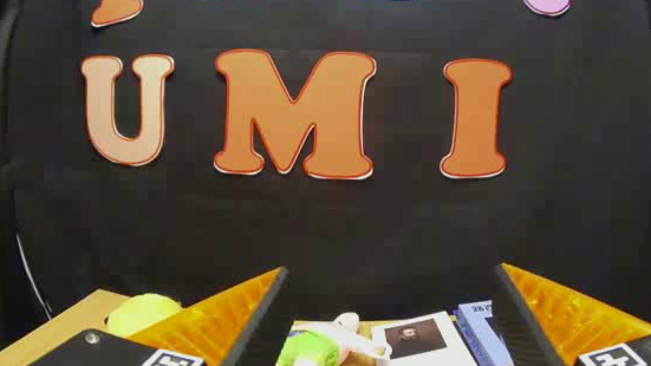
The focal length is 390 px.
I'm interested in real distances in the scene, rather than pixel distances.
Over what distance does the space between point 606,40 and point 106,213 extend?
139.0 centimetres

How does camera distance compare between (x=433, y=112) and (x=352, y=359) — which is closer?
(x=352, y=359)

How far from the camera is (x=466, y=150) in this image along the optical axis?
0.808 m

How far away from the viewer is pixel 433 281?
86.9cm

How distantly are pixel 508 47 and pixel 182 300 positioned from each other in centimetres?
107.7

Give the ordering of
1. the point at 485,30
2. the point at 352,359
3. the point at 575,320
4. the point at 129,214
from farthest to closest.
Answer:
the point at 129,214 > the point at 485,30 > the point at 352,359 > the point at 575,320

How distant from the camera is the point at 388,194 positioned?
834mm

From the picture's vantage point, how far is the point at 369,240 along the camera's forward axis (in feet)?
2.808

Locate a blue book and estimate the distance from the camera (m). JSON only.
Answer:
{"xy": [487, 341], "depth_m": 0.543}

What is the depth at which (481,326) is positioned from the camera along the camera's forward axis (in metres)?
0.592

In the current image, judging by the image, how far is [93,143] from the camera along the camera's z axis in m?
0.871

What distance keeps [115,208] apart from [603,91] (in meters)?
1.274

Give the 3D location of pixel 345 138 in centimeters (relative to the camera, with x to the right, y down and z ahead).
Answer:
(4.2, -10.7, 81.4)

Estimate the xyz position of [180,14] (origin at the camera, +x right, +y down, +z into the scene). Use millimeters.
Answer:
(-368, -435, 802)

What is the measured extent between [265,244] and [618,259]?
915 mm

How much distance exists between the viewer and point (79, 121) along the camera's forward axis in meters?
0.866

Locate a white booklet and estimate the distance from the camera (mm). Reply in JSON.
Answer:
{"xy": [425, 358], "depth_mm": 583}

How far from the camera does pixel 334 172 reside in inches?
32.69

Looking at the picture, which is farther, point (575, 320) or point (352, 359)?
point (352, 359)
